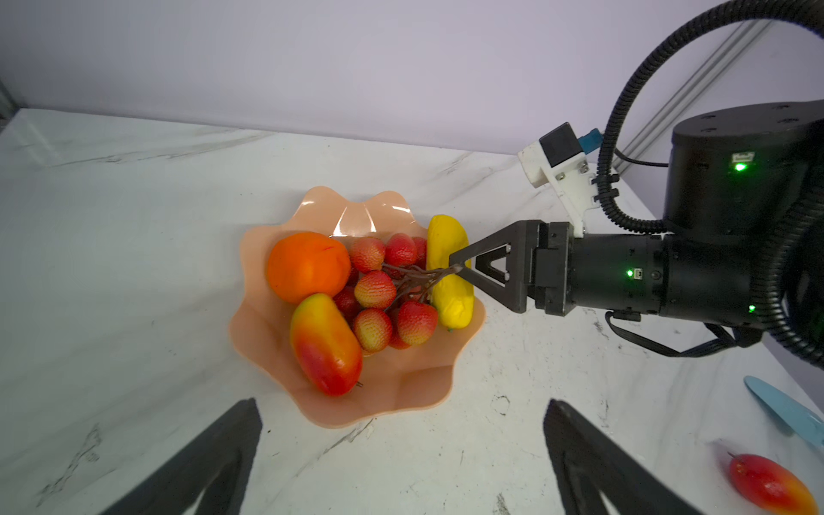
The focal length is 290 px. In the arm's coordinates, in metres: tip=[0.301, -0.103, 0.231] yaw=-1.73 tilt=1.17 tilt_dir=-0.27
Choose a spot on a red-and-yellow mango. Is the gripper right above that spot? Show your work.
Red-and-yellow mango: pixel (325, 343)
Spot straight below the gripper: (343, 478)
Offset right in the image ≈ -0.032 m
Offset up in the image ≈ 0.077 m
Image right, in the arm's axes = (cos(yaw), sin(yaw)) = (cos(-1.73), sin(-1.73)) = (-0.159, -0.987)
Image up, in the arm's axes = (-sin(yaw), cos(yaw)) = (0.987, -0.159)
Move = offset right × image right + offset up × image up = -0.032 × (-0.159, -0.987) + 0.077 × (0.987, -0.159) = (0.081, 0.019) m
New position = tip + move = (0.301, -0.103) + (0.081, 0.019) = (0.382, -0.084) m
Distance to move = √(0.081² + 0.019²) = 0.083 m
Lined up (within 0.02 m)? 0.083 ≥ 0.02, so no
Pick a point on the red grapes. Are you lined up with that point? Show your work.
Red grapes: pixel (379, 290)
Spot straight below the gripper: (343, 478)
Offset right in the image ≈ 0.009 m
Offset up in the image ≈ 0.131 m
Image right, in the arm's axes = (cos(yaw), sin(yaw)) = (cos(-1.73), sin(-1.73)) = (-0.159, -0.987)
Image up, in the arm's axes = (-sin(yaw), cos(yaw)) = (0.987, -0.159)
Move = offset right × image right + offset up × image up = 0.009 × (-0.159, -0.987) + 0.131 × (0.987, -0.159) = (0.128, -0.030) m
New position = tip + move = (0.301, -0.103) + (0.128, -0.030) = (0.429, -0.133) m
Distance to move = √(0.128² + (-0.030)²) = 0.131 m
Lined up (within 0.02 m)? 0.131 ≥ 0.02, so no
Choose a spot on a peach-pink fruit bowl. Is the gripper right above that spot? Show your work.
Peach-pink fruit bowl: pixel (401, 392)
Spot straight below the gripper: (343, 478)
Offset right in the image ≈ 0.041 m
Offset up in the image ≈ 0.057 m
Image right, in the arm's axes = (cos(yaw), sin(yaw)) = (cos(-1.73), sin(-1.73)) = (-0.159, -0.987)
Image up, in the arm's axes = (-sin(yaw), cos(yaw)) = (0.987, -0.159)
Move = offset right × image right + offset up × image up = 0.041 × (-0.159, -0.987) + 0.057 × (0.987, -0.159) = (0.050, -0.050) m
New position = tip + move = (0.301, -0.103) + (0.050, -0.050) = (0.351, -0.153) m
Distance to move = √(0.050² + (-0.050)²) = 0.071 m
Lined up (within 0.02 m)? 0.071 ≥ 0.02, so no
